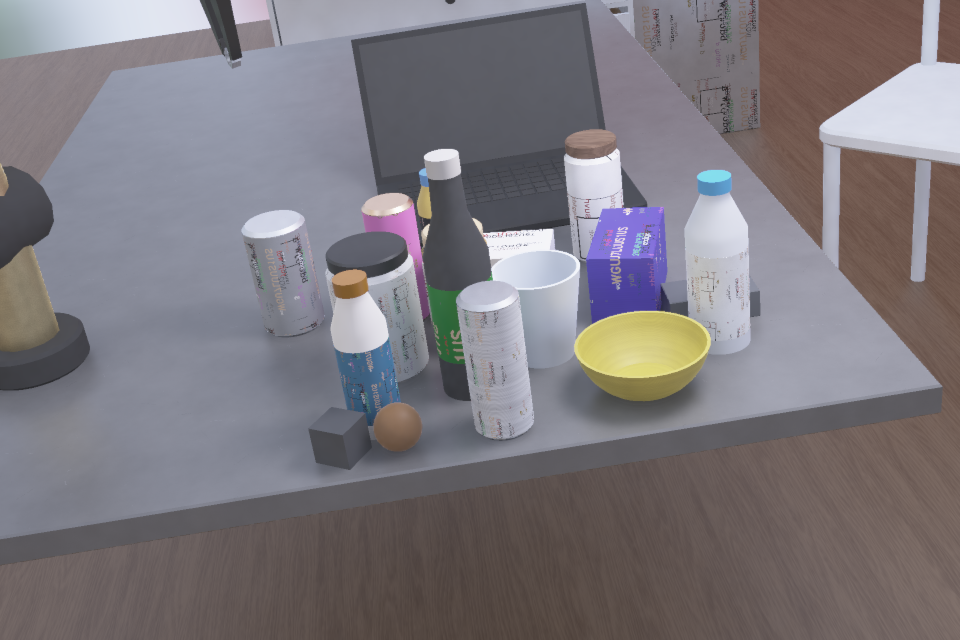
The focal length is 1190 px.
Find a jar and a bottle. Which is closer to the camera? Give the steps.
Jar: pixel (591, 183), depth ≈ 127.7 cm
Bottle: pixel (451, 264), depth ≈ 104.2 cm
Depths: 104.2 < 127.7
Closer to the camera: bottle
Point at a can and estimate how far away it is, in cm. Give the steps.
Pixel: (495, 359)
Edge pixels: (484, 281), (508, 439)
Size in the image = √((508 − 484)² + (439 − 281)²) = 160 px
True size ≈ 14.0 cm
Depth = focal length × true size / size in the image = 1190 × 14.0 / 160 = 104.1 cm
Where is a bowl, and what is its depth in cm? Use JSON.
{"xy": [643, 353], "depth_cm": 112.2}
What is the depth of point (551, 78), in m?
1.608
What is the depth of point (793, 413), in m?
1.030
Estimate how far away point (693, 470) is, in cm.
199.6
